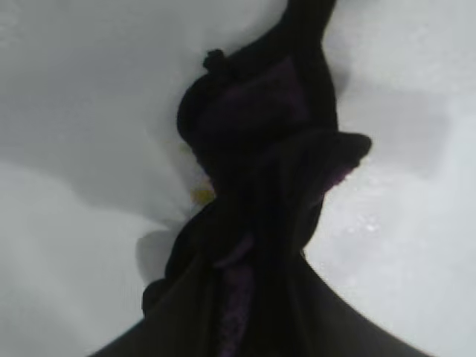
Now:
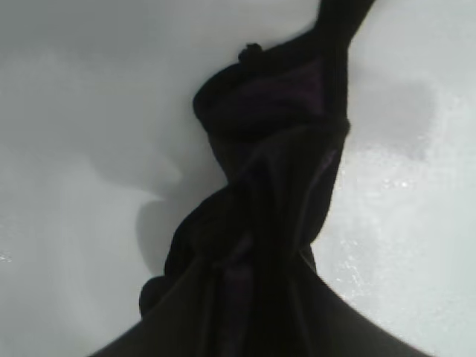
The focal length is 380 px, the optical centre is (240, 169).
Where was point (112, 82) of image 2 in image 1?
out of view
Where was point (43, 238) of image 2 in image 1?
out of view
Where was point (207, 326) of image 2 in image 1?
on the gripper
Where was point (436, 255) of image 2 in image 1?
[453, 129]
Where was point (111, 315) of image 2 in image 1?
[57, 249]
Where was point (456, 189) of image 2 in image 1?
out of view
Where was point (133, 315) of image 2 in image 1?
[84, 247]
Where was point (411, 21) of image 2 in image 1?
out of view
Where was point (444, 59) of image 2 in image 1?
out of view
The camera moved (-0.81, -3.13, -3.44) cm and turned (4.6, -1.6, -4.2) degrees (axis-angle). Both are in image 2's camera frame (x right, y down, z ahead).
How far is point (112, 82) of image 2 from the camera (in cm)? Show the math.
In image 1: out of view, so can't triangulate
Estimated depth ≈ 13.9 cm
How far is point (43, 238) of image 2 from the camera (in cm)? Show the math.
In image 1: out of view, so can't triangulate
Estimated depth ≈ 17.0 cm
